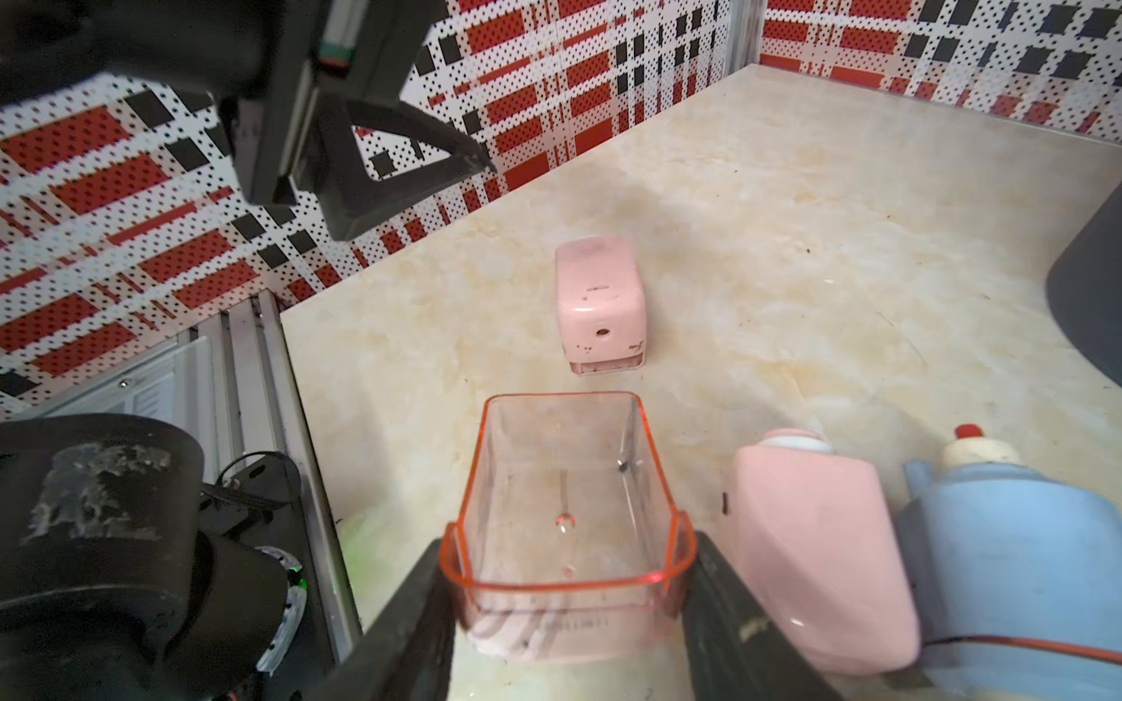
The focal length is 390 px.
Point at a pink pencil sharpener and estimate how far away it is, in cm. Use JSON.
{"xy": [602, 302], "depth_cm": 23.2}
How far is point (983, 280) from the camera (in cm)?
29.6
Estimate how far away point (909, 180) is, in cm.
38.0
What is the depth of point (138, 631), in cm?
13.5
